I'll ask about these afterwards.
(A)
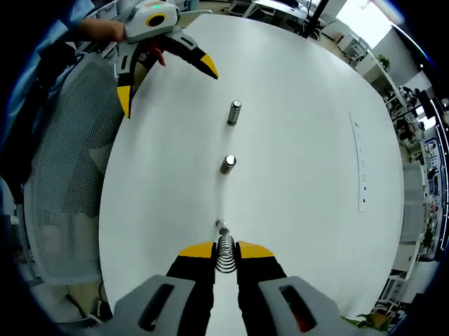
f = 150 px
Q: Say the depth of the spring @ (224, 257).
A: Roughly 9.8 cm.
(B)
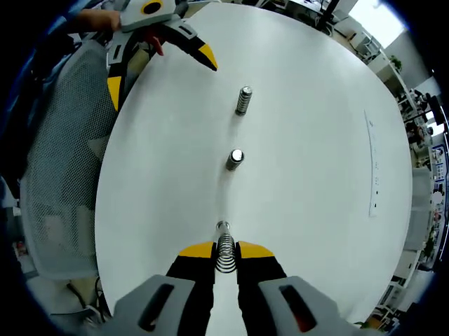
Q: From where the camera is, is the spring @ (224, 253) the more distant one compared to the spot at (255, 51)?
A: No.
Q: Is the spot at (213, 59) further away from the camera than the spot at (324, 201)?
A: No.
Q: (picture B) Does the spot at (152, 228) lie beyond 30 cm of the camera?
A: No.
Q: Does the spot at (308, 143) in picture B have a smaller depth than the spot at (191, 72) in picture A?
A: Yes.
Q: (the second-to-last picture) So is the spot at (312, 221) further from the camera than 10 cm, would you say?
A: Yes.
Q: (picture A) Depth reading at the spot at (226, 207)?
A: Roughly 22.2 cm.
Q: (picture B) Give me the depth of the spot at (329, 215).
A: Roughly 20.7 cm.
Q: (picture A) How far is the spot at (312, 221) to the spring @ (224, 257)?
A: Roughly 21.2 cm.
